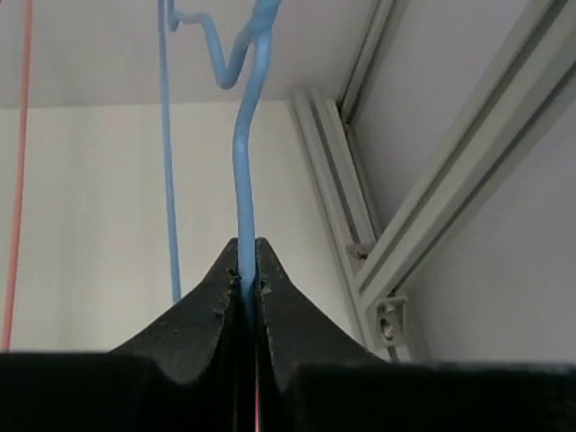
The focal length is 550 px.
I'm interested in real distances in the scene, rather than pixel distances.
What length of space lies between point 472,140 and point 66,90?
539 millimetres

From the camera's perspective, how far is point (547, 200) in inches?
16.91

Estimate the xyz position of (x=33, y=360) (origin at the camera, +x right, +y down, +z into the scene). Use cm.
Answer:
(-1.6, 0.9, 3.5)

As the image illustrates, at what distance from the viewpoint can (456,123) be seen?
387 millimetres

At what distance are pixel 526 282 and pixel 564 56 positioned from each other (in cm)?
22.3

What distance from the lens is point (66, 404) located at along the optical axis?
1.29 inches

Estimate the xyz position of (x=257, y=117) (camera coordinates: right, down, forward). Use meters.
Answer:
(-0.044, -0.140, 0.774)

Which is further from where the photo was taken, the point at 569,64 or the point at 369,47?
the point at 369,47

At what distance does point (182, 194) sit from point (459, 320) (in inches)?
13.85

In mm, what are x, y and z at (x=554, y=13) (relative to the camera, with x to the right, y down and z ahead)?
(141, -107, 289)

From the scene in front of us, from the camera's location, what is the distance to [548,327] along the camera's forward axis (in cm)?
44.2

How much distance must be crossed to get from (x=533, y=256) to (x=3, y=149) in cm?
61.1

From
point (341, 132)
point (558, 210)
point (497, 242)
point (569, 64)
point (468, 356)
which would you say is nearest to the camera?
point (569, 64)

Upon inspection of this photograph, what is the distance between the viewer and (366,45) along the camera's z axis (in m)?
0.712

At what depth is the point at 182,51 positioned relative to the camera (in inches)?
26.74

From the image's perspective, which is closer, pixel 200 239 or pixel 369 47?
pixel 200 239

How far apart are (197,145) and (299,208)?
0.528 feet

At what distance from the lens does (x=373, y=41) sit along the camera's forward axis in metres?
0.702

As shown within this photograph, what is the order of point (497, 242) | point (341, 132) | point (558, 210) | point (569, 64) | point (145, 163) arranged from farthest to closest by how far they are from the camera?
1. point (341, 132)
2. point (145, 163)
3. point (497, 242)
4. point (558, 210)
5. point (569, 64)

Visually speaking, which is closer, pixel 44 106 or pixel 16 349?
pixel 16 349

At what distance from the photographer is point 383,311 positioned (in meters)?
0.592

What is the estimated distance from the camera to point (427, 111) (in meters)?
0.611

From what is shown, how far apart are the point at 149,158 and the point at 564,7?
535mm
